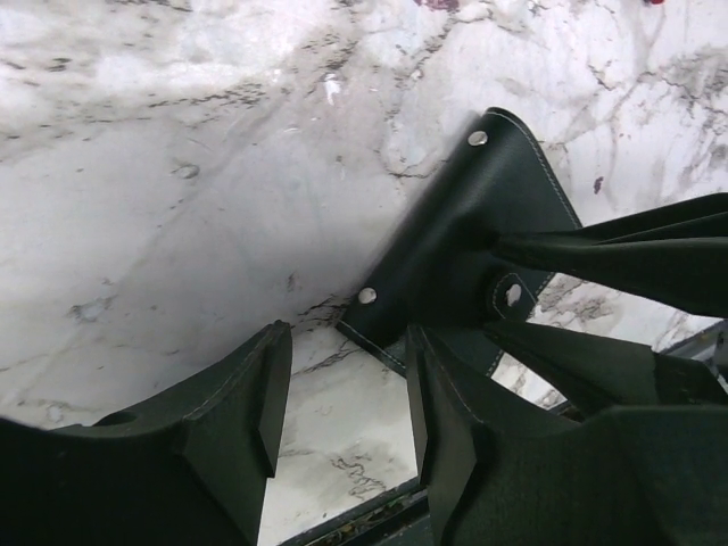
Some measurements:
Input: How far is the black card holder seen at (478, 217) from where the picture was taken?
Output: 0.169m
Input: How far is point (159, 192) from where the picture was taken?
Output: 0.121m
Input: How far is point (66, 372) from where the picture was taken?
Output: 0.120m
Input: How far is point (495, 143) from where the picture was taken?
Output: 0.168m
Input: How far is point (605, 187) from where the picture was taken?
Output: 0.248m
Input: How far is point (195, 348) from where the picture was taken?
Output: 0.138m
